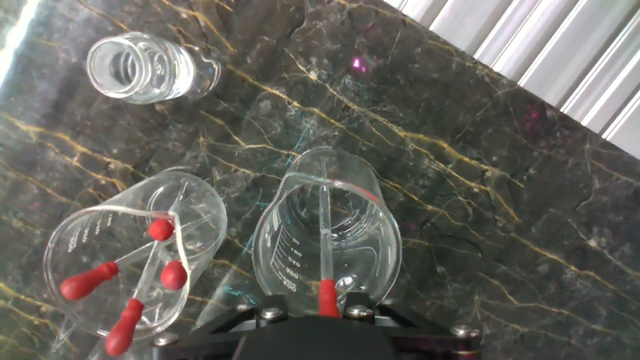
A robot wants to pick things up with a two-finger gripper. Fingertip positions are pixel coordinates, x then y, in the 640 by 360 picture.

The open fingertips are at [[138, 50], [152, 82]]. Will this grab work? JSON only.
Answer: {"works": false, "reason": "too_narrow"}

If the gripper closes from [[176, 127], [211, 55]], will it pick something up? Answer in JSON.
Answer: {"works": false, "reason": "misses"}

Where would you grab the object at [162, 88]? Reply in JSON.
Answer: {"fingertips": [[140, 15], [145, 119]]}

